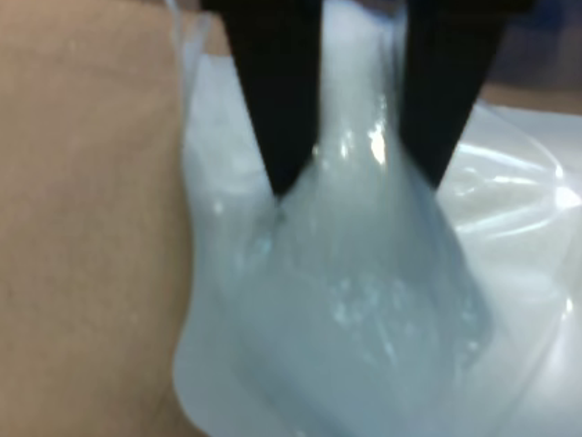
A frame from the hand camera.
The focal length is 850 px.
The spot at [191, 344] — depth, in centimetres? 10.2 centimetres
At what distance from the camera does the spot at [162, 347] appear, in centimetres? 11.5 centimetres
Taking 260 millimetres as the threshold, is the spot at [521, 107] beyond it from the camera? no
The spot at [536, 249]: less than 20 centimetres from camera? yes
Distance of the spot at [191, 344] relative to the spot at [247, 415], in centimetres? 1.3 centimetres
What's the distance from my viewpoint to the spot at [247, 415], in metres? 0.093 metres
